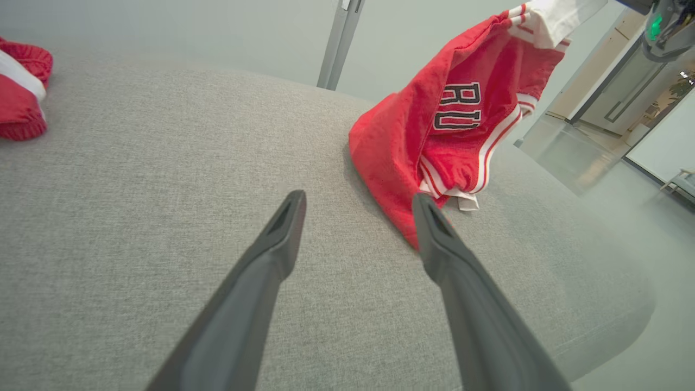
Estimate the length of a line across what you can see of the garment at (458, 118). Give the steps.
Real size ≈ 21.7 cm
Opposite edges: (373, 195), (551, 36)
Size in pixels = sqrt((551 - 373)^2 + (195 - 36)^2) = 239 px
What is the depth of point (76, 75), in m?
0.245
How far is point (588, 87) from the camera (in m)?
3.268
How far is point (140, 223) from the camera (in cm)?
16.6
